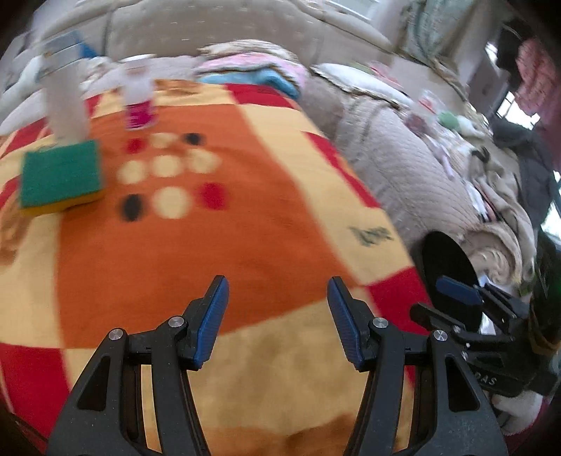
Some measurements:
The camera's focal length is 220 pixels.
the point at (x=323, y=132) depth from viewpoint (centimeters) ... 104
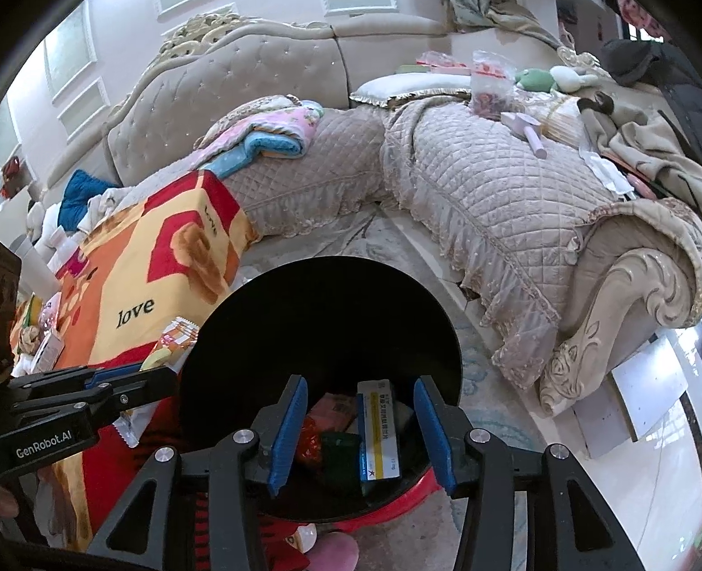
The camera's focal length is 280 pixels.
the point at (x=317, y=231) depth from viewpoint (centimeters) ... 111
